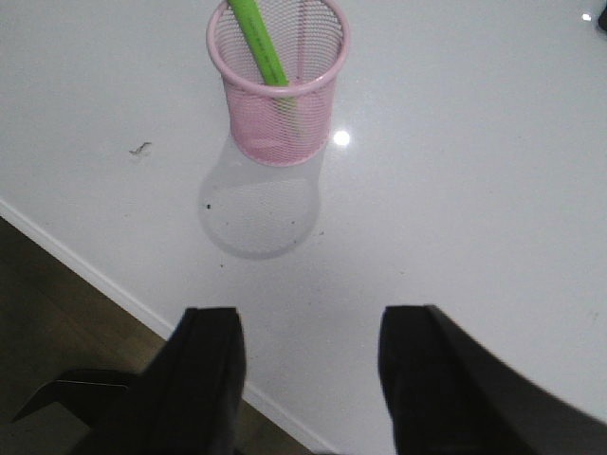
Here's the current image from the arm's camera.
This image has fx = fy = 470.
The spot at pixel (482, 49) has a depth from the camera of 16.5 in.
The spot at pixel (457, 125) lies at roughly 15.2 in from the camera.
Between the spot at pixel (232, 54) and the spot at pixel (397, 418), the lens is nearest to the spot at pixel (397, 418).
